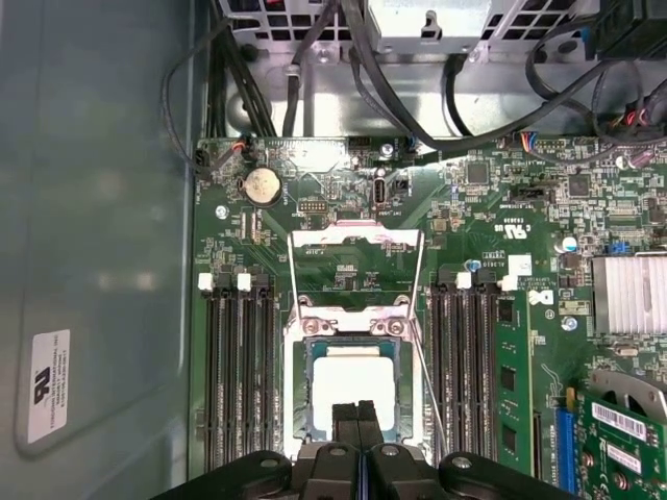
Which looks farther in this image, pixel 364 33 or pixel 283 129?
pixel 283 129

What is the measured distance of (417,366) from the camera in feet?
0.739

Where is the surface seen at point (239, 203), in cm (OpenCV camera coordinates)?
(-5.3, -2.9, 23.7)

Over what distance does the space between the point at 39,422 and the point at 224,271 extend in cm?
12.5

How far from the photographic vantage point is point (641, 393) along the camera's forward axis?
0.171 metres

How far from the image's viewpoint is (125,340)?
16.6cm

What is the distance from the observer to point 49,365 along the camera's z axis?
121mm

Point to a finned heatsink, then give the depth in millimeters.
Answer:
(631, 294), 220 millimeters

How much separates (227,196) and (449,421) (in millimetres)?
175

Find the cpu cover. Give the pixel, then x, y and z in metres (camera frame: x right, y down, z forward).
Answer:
[354,228], at (0.013, -0.014, 0.233)

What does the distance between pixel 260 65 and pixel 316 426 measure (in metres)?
0.219

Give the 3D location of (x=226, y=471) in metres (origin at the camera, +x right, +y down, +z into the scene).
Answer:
(-0.025, 0.052, 0.098)

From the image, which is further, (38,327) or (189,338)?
(189,338)

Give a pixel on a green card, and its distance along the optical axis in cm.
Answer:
(624, 439), 17.6 cm

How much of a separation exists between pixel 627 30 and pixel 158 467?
0.290 metres

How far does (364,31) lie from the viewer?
172mm

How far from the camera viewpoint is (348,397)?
215 mm

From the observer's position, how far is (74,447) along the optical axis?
0.132m

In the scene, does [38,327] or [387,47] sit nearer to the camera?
[38,327]

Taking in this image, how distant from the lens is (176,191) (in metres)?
0.220
